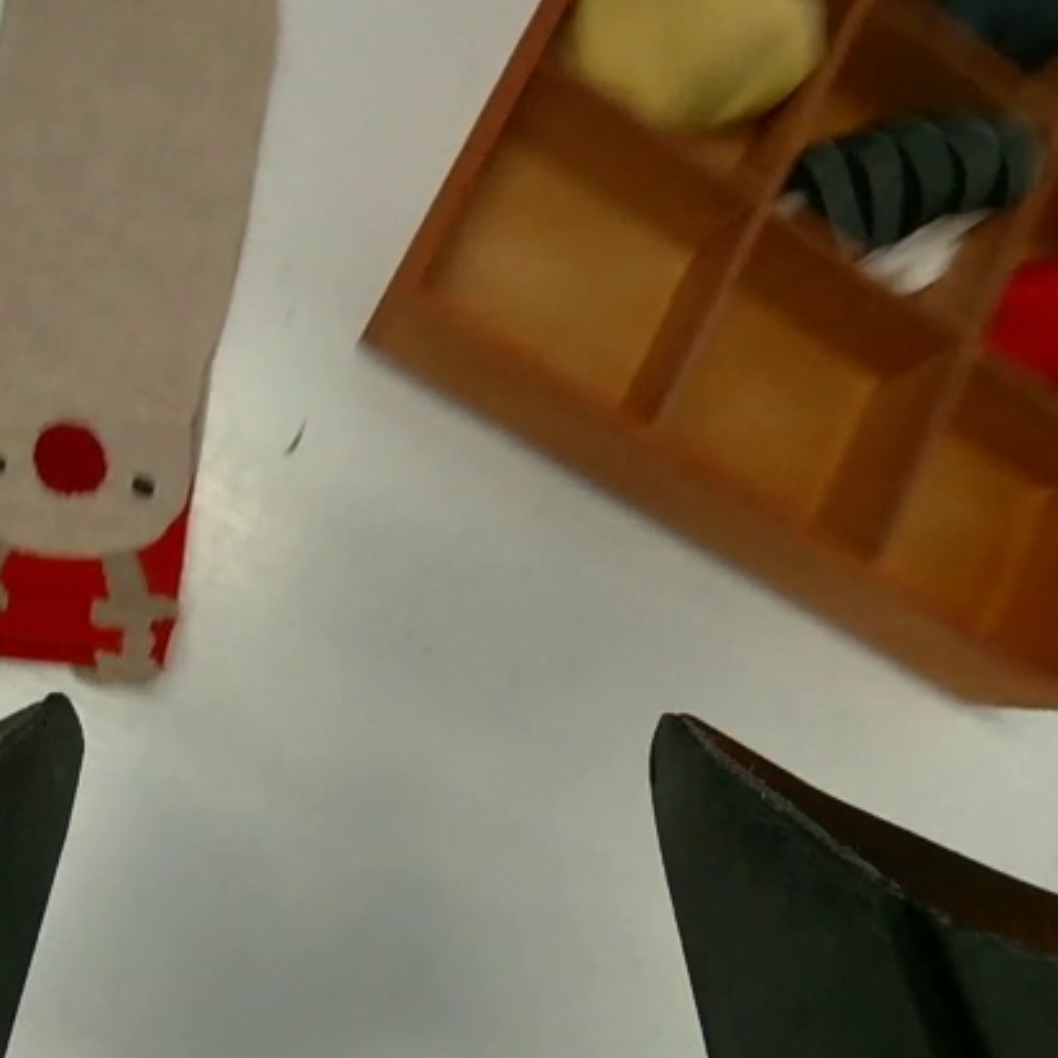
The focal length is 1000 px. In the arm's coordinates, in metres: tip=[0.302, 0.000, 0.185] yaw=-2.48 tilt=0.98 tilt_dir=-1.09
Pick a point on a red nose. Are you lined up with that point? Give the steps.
Red nose: at (67, 453)
Spot straight below the gripper: (247, 708)
Gap right in the image ≈ -0.056 m
Gap up in the image ≈ 0.076 m
Image right, in the arm's axes = (cos(yaw), sin(yaw)) = (cos(-2.48), sin(-2.48)) = (-0.789, -0.614)
Image up, in the arm's axes = (-sin(yaw), cos(yaw)) = (0.614, -0.789)
Move = gap right × image right + gap up × image up = -0.056 × (-0.789, -0.614) + 0.076 × (0.614, -0.789) = (0.091, -0.026) m
New position = tip + move = (0.302, 0.000) + (0.091, -0.026) = (0.393, -0.026) m
Distance to move = √(0.091² + (-0.026)²) = 0.095 m
Lined up (within 0.02 m)? 0.095 ≥ 0.02, so no
